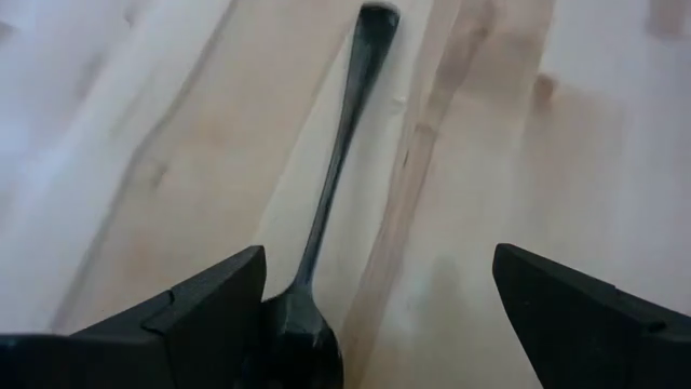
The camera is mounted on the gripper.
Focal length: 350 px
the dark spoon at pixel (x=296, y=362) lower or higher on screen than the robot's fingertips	lower
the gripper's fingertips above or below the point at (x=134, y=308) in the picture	above
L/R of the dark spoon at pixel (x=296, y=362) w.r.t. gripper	left
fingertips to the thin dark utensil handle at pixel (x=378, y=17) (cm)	11.6
